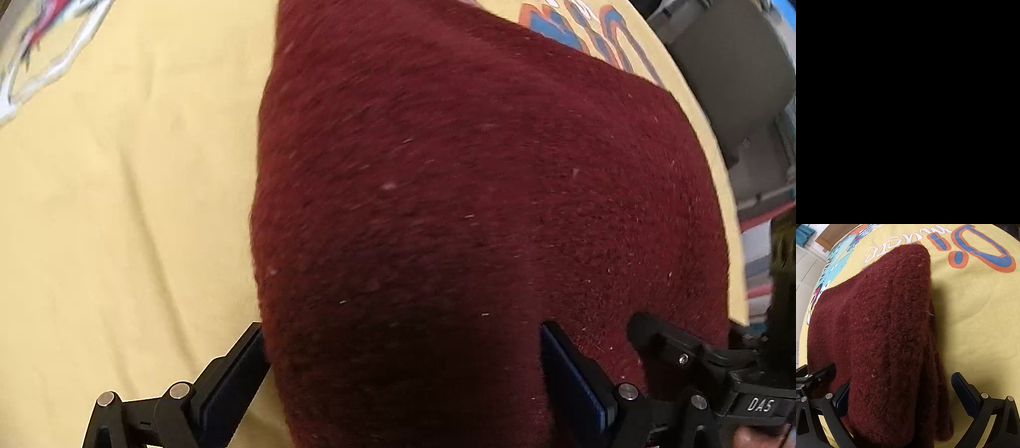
(1) Estimate depth: the smooth yellow printed cotton sheet at (987, 310). Tell me briefly.
Solution: Estimated at 3.7 inches.
(2) Estimate depth: pixel (844, 285). Tell me briefly.
Solution: Estimated at 5.9 inches.
(3) Estimate depth: pixel (948, 417). Tell me briefly.
Solution: Estimated at 3.2 inches.
(4) Estimate depth: pixel (966, 375). Tell me briefly.
Solution: Estimated at 3.7 inches.
(5) Estimate depth: pixel (953, 359). Tell me briefly.
Solution: Estimated at 4.0 inches.
